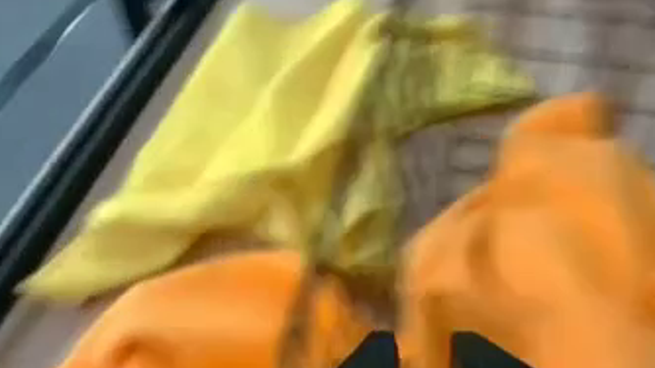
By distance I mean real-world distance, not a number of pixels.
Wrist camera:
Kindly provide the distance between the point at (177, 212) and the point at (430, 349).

0.154 meters

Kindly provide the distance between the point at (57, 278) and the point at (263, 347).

0.124 meters

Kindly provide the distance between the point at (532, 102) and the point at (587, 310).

0.248 meters

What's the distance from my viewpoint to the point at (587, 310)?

0.227 meters

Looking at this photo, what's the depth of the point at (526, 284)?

0.246 meters

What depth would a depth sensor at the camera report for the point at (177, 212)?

0.348 meters

